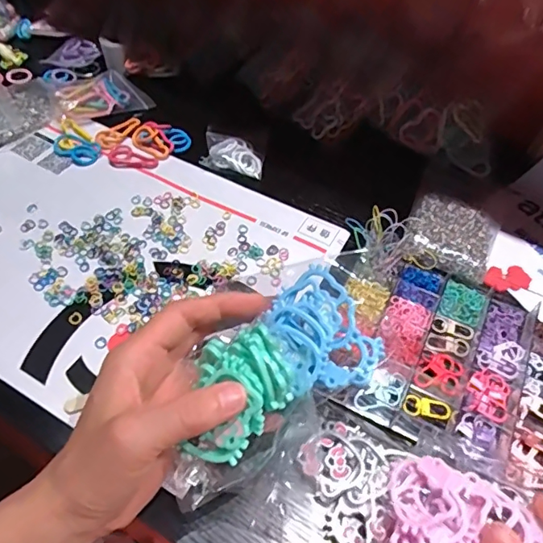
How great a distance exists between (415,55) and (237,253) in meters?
0.265

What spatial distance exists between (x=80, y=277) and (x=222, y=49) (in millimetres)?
306

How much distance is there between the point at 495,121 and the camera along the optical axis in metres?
0.471

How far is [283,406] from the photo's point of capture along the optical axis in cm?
27.1

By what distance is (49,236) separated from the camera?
41.1 centimetres

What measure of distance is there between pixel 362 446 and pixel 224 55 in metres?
0.425

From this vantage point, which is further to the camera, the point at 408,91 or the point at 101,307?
the point at 408,91

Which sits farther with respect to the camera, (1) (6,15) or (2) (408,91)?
(1) (6,15)

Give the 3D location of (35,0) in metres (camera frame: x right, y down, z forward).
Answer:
(-0.306, -0.350, 0.649)

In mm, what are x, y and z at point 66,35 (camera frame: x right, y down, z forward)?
(-230, -265, 564)

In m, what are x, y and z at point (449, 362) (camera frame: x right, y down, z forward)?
(0.127, 0.065, 0.357)

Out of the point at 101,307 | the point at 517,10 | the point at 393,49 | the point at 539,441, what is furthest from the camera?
the point at 393,49

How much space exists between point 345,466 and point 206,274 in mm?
175

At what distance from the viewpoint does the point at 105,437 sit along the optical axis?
24.6 cm

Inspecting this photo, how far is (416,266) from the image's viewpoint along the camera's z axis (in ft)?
1.319

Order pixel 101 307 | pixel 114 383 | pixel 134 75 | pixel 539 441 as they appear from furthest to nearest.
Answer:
pixel 134 75 > pixel 101 307 > pixel 539 441 > pixel 114 383

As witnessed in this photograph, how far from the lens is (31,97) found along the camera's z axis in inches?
19.72

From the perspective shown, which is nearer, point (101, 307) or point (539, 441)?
point (539, 441)

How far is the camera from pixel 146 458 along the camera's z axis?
240 mm

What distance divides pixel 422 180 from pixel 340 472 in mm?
280

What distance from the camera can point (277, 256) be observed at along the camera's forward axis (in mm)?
405

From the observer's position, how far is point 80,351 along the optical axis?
1.151 ft

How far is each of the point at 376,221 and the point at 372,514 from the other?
0.671 feet
